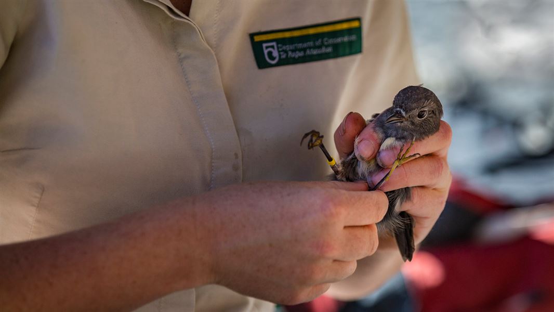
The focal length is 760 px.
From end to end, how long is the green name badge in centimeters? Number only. 7.6
